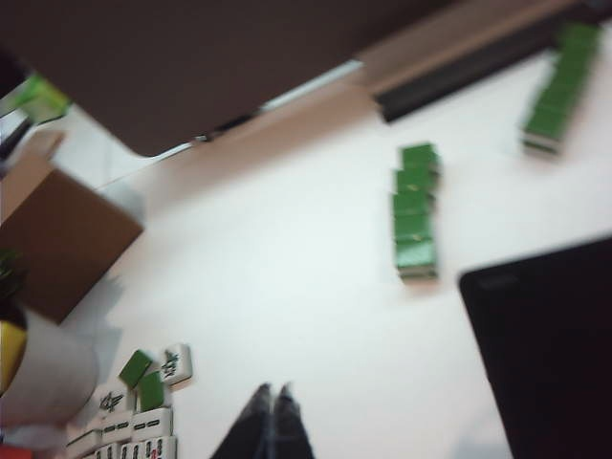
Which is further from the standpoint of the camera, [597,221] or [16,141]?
[16,141]

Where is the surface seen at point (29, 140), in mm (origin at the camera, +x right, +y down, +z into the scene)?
(-664, -211, 1015)

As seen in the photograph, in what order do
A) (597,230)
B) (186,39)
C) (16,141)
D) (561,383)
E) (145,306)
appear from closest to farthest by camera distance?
(561,383) → (597,230) → (186,39) → (145,306) → (16,141)

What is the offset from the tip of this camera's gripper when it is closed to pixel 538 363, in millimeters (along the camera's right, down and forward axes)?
(230, 93, 334)

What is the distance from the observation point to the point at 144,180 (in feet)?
2.625

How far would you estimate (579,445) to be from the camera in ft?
1.266

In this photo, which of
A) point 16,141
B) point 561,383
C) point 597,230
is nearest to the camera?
point 561,383

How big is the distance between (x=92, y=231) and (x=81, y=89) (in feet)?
0.686

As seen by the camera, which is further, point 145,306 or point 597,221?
point 145,306

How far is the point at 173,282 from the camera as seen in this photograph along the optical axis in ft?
2.151

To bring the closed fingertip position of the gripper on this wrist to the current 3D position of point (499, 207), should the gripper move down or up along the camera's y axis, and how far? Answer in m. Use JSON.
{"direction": "up", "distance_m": 0.066}

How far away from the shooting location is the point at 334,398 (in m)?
0.488

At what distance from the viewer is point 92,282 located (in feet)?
2.317

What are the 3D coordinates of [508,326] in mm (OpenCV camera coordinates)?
(202, 100, 454)

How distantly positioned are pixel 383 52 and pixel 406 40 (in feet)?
0.116

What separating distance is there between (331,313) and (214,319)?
0.170 meters

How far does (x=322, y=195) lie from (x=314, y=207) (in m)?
0.021

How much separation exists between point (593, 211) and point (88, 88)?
67.8 cm

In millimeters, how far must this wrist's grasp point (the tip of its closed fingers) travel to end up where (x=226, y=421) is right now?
476

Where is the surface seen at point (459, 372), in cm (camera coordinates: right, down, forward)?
(15.1, 14.8, 45.3)

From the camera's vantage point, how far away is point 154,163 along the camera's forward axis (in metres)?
0.811

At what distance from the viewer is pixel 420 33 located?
2.066ft

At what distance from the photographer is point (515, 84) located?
0.595m

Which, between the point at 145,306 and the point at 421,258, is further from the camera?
the point at 145,306

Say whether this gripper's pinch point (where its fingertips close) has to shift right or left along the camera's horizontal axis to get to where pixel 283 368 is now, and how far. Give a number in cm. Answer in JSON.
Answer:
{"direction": "left", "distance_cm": 2.8}

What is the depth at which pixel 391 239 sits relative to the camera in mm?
555

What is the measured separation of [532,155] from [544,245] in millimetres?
123
